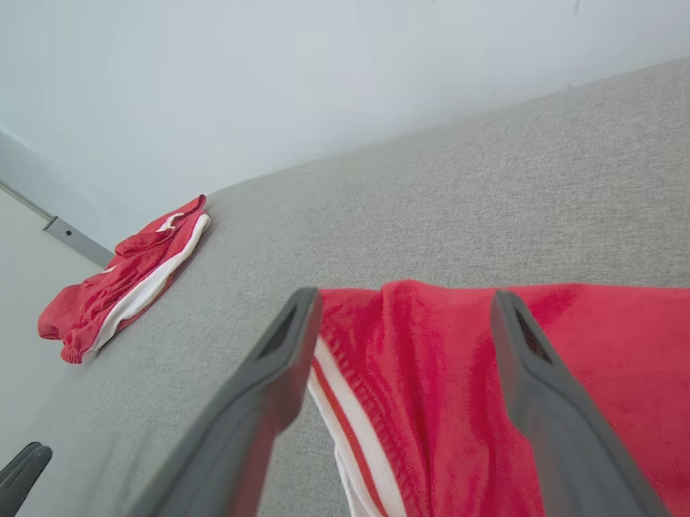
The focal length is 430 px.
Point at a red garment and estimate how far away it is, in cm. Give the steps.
Location: (99, 304)
Edges: (60, 339), (202, 211)
Size in pixels = sqrt((202 - 60)^2 + (339 - 211)^2) = 191 px
Physical size ≈ 20.0 cm
Distance = focal length * physical size / size in pixels = 430 * 20.0 / 191 = 45.0 cm
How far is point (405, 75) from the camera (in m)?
0.56
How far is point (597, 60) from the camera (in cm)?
48.6
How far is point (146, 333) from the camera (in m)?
0.42
